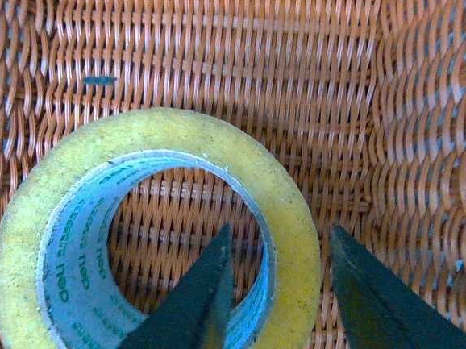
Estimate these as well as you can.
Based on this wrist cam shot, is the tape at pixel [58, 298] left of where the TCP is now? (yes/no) yes
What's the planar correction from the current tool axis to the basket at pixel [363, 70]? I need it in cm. right by 4.9 cm, up by 2.9 cm
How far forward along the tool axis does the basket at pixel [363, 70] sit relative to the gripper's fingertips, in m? approximately 0.083 m
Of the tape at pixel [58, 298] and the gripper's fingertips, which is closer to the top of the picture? the gripper's fingertips
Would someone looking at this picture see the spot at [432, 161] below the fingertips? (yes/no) no
